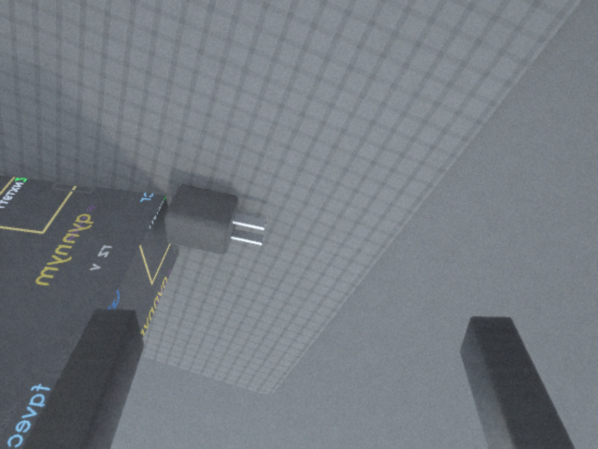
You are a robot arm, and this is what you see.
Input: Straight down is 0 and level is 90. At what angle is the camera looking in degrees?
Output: 46 deg.
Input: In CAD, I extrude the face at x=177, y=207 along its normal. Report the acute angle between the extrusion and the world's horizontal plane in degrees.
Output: 1 deg.
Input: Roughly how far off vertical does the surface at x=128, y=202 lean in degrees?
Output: 0 deg.
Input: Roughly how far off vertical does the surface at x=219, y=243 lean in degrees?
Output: 88 deg.
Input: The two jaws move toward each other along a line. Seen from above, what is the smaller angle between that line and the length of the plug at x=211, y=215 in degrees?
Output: 8 deg.
